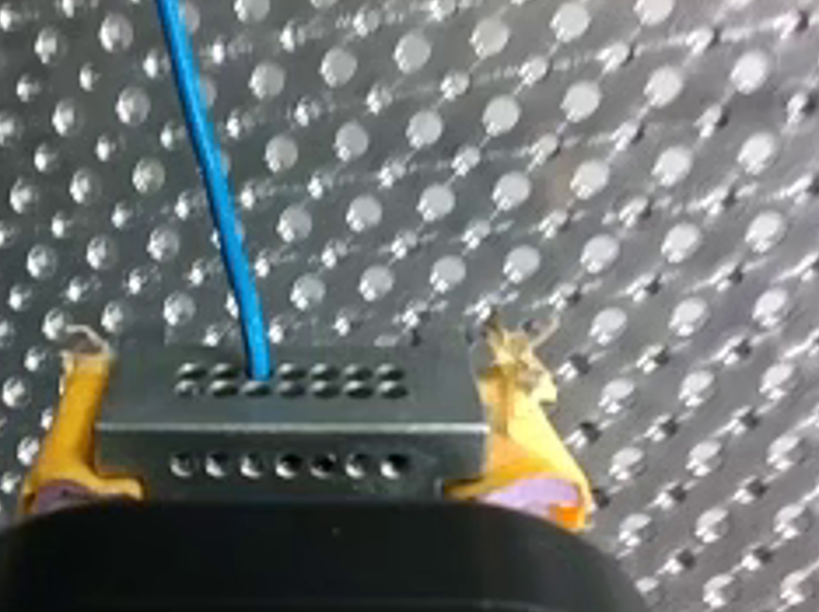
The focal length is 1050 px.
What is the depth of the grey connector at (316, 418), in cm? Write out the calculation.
Physical size ≈ 4.3 cm
Edges: (92, 431), (480, 409)
Size in the image = √((480 - 92)² + (431 - 409)²) = 389 px
Depth = focal length × physical size / size in the image = 1050 × 4.3 / 389 = 11.6 cm
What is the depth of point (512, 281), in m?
0.28
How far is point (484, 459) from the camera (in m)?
0.11
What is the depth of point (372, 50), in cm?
27.7
